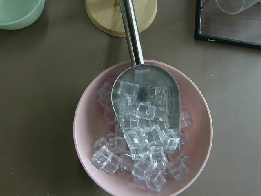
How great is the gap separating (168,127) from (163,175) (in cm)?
7.2

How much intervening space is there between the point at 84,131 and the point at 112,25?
0.22 metres

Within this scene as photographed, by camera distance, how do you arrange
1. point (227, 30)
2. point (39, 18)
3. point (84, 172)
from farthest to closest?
point (227, 30)
point (39, 18)
point (84, 172)

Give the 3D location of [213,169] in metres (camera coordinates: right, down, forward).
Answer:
(0.158, 0.138, 0.363)

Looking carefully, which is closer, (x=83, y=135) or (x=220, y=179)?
(x=83, y=135)

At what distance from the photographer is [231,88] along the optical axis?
0.39 m

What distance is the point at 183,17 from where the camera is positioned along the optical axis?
1.339 ft

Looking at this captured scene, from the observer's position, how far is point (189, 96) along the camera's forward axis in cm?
30.6

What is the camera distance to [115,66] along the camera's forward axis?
276 mm

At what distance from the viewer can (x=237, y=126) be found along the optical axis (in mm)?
380

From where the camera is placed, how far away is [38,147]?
34.3cm

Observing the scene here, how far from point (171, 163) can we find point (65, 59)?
272mm

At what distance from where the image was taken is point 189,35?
403mm

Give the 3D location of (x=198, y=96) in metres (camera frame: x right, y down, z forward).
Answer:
(0.102, -0.001, 0.288)

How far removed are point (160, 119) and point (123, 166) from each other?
95 millimetres

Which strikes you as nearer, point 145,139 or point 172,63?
point 145,139

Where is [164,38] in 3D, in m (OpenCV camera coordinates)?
(0.071, -0.125, 0.397)

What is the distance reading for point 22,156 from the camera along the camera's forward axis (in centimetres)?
33.8

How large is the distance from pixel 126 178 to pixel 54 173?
0.13 m

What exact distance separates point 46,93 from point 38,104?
23 millimetres

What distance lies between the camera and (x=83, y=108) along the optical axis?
27.5cm

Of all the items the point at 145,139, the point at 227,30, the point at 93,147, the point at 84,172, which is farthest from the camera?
the point at 227,30

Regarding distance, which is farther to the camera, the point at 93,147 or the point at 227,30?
the point at 227,30
